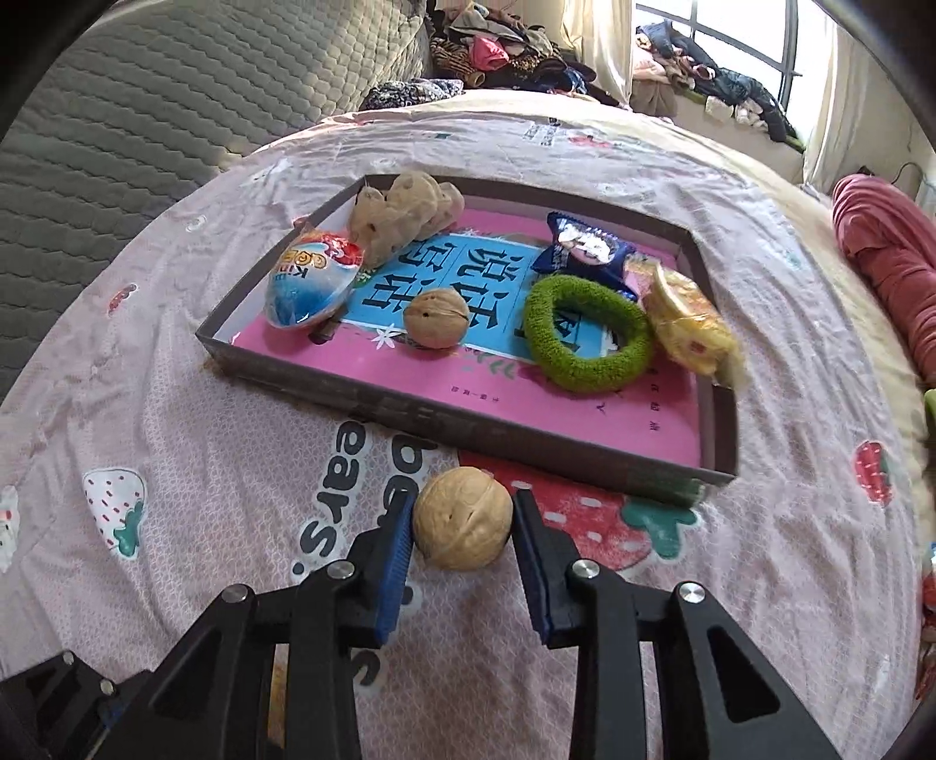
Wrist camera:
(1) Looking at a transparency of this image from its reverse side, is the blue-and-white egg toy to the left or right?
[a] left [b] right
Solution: b
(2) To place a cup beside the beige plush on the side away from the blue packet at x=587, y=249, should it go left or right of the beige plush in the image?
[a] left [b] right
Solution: a
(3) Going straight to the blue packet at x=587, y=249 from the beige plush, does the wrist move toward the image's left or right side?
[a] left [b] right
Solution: b
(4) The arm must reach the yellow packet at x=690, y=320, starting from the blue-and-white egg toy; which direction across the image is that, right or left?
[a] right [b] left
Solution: a
